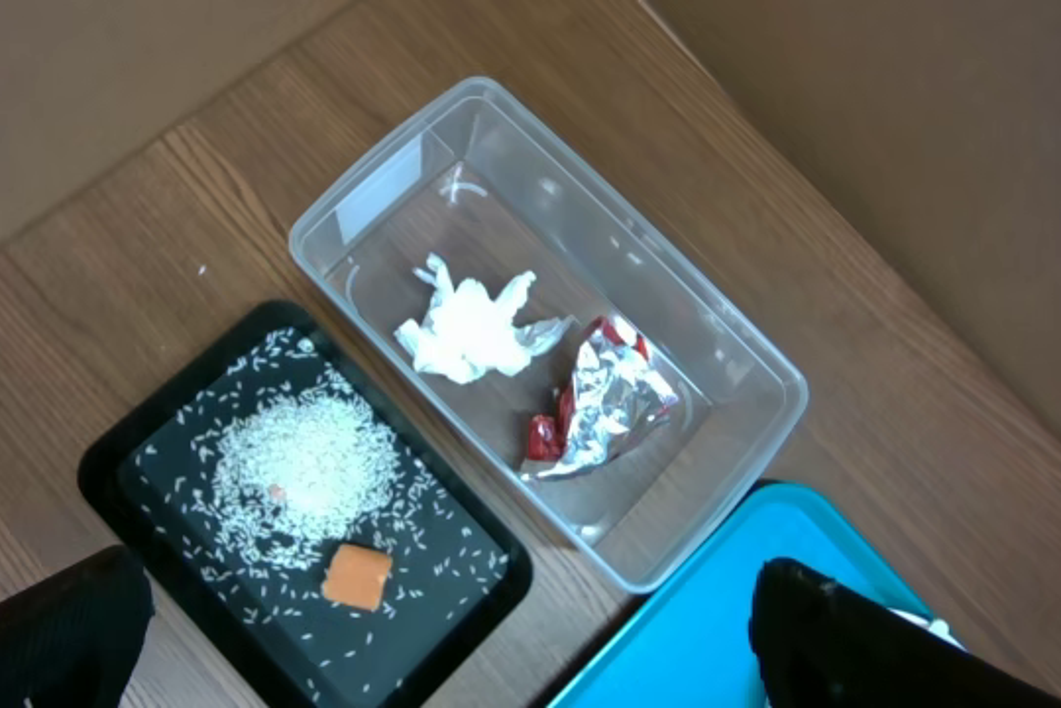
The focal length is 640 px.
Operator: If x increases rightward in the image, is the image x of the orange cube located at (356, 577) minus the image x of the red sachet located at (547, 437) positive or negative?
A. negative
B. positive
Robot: A.
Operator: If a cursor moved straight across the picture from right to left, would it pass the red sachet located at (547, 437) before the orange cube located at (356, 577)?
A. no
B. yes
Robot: B.
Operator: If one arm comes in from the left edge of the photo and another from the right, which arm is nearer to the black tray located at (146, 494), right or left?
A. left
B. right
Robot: A.
